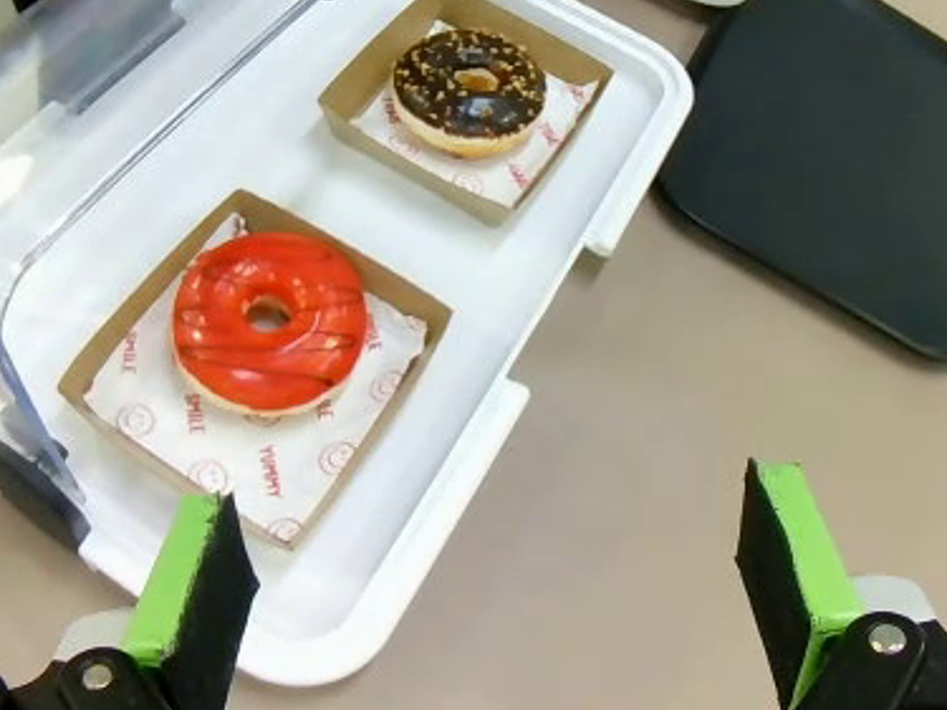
How much jaw opening does the donut at (271, 312) require (cm)?
9.1 centimetres.
how far apart the black tray at (842, 147) and the donut at (271, 312)
Answer in cm.
42.6 centimetres.
Compare the depth of the black tray at (842, 147) and the donut at (271, 312). Which is farther?
The black tray.
